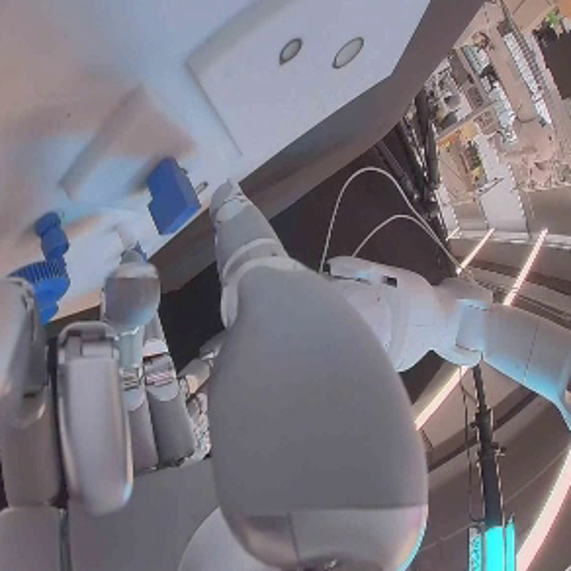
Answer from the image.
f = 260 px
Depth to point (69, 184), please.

7.9 cm

